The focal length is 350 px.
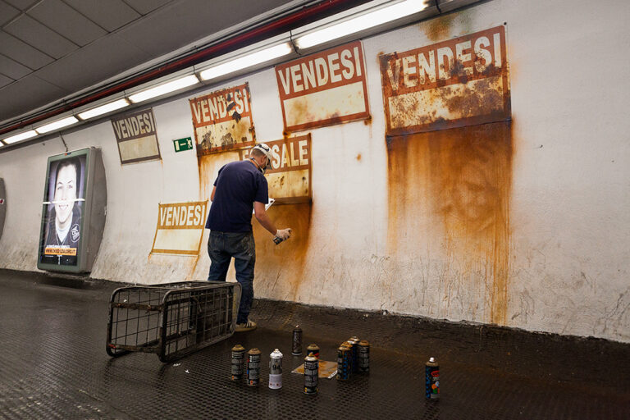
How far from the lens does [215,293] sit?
283 centimetres

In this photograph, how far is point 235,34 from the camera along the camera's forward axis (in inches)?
164

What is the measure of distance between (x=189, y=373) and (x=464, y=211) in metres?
2.46

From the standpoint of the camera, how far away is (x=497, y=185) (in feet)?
9.55

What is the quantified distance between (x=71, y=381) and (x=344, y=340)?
6.28 feet

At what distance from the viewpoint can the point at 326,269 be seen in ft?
12.2

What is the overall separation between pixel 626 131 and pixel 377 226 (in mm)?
1989

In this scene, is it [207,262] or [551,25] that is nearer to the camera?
[551,25]

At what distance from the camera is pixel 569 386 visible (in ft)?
6.97

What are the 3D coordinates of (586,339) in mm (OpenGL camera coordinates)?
(1870, -891, -2430)

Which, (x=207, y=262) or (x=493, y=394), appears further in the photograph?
(x=207, y=262)

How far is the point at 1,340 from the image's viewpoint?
282 centimetres

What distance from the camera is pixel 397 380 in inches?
86.0

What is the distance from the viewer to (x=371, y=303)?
11.0 feet

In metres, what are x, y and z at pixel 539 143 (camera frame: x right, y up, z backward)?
(1.76, 0.52, -2.76)

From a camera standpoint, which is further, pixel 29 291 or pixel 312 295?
pixel 29 291

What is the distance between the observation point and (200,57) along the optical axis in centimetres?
428

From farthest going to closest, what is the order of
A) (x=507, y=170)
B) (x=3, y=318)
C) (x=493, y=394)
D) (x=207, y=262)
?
1. (x=207, y=262)
2. (x=3, y=318)
3. (x=507, y=170)
4. (x=493, y=394)

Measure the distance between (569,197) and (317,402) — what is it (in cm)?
231

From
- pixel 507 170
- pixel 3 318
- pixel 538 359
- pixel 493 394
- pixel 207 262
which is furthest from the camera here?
pixel 207 262

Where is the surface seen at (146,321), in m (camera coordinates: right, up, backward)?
(-1.69, -1.12, -3.54)

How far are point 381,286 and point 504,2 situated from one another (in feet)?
8.73

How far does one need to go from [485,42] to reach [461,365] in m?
2.61
